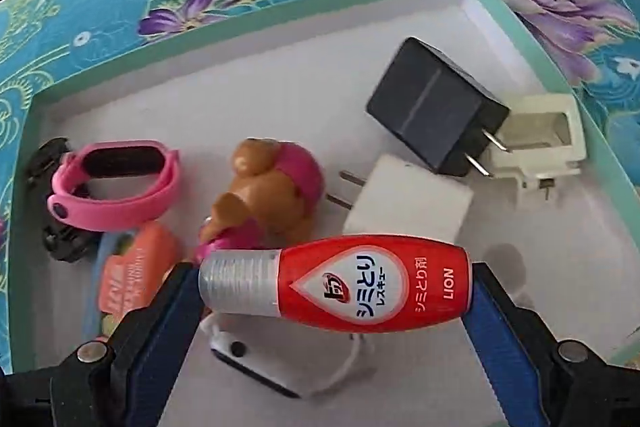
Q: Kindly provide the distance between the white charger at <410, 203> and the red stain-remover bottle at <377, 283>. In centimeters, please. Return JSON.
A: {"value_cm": 6.5}
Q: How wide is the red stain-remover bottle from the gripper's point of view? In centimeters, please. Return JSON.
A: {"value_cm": 2.4}
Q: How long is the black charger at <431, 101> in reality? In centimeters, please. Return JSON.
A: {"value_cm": 5.6}
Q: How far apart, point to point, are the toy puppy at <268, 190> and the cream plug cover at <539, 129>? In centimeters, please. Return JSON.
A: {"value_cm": 12.6}
